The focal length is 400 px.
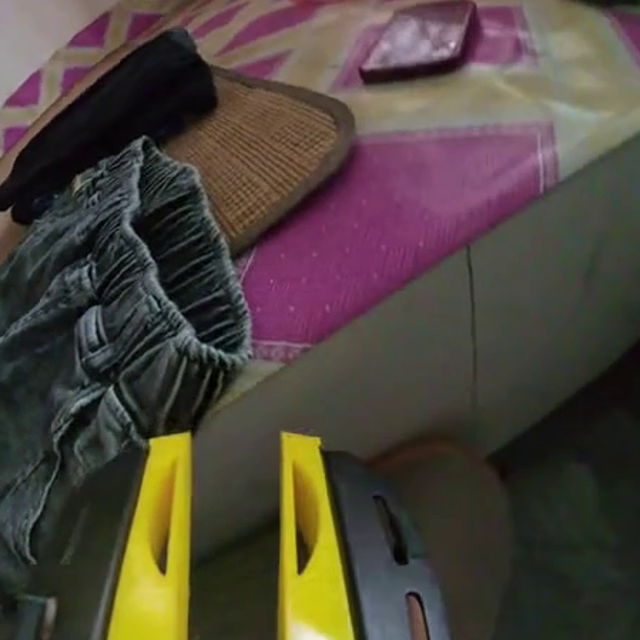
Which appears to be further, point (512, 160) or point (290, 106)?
point (290, 106)

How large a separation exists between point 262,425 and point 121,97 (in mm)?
527

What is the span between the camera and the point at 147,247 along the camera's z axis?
1.065 feet

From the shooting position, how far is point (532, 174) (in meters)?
0.259

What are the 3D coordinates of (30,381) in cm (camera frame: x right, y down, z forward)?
(-25.8, 4.2, 30.2)

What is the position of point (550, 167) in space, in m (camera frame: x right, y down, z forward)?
(0.159, -0.112, 0.258)

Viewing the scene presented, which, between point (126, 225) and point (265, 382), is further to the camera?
point (126, 225)

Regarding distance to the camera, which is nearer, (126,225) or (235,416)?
(235,416)

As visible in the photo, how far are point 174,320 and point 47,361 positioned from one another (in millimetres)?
159

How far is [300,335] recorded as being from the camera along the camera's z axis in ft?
0.806

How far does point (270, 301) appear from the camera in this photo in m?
0.271

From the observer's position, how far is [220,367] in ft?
0.731

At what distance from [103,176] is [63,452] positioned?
1.246ft

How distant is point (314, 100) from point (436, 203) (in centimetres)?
20.8

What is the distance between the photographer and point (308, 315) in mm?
252

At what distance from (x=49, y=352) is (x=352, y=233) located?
27.4cm

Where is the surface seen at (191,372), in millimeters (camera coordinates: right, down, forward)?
(-72, 28, 221)

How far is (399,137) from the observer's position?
32.8cm

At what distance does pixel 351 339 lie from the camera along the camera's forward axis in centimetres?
24.8

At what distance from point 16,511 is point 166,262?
9.28 inches

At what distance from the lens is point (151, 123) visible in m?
0.507
